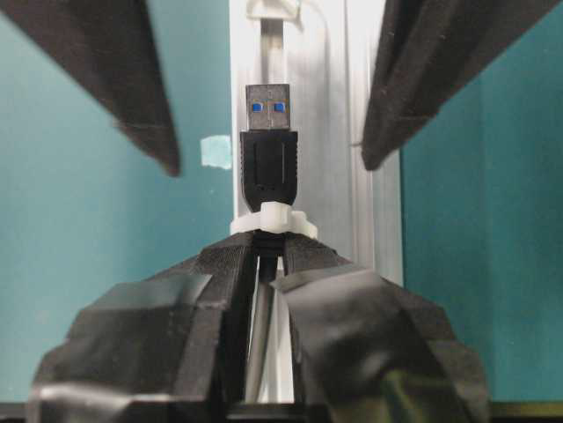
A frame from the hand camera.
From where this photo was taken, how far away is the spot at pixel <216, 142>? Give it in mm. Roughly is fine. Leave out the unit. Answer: 228
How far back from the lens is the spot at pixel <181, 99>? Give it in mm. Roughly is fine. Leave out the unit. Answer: 228
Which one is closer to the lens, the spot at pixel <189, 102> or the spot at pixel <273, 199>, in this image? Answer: spot at pixel <273, 199>
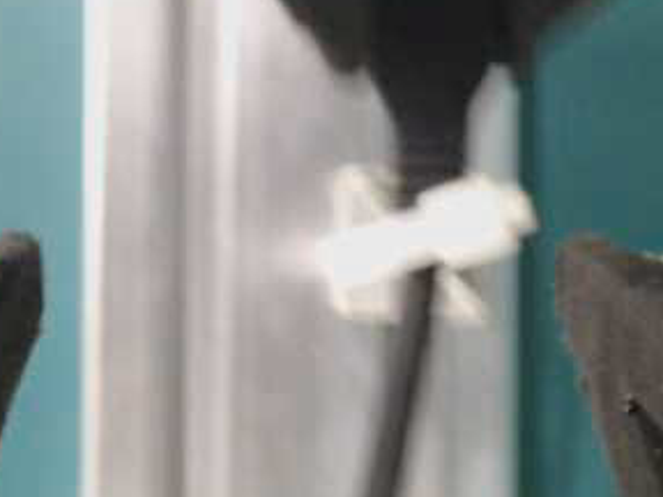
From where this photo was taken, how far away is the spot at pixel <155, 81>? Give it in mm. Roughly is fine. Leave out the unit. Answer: 229
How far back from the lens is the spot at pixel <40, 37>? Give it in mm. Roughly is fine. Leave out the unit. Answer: 233
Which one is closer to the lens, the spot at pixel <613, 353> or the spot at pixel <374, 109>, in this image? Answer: spot at pixel <613, 353>
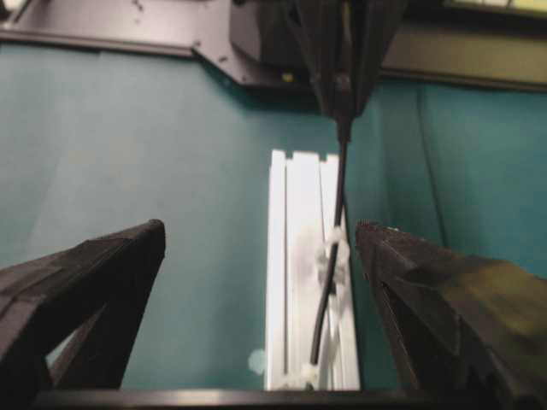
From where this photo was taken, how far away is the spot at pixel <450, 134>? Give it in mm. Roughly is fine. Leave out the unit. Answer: 571
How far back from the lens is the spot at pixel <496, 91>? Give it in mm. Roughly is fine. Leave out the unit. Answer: 628
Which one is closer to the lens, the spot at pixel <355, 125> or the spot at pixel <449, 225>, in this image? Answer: spot at pixel <449, 225>
